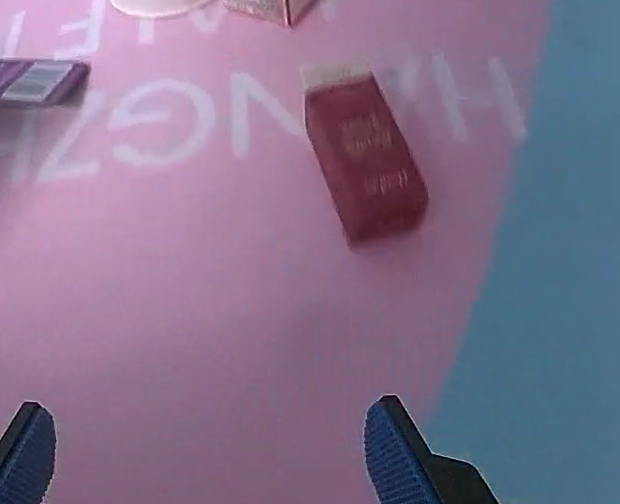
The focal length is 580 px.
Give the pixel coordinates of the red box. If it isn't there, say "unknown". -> 365,159
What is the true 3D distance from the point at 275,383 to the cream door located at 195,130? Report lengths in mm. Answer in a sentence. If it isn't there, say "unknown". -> unknown
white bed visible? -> no
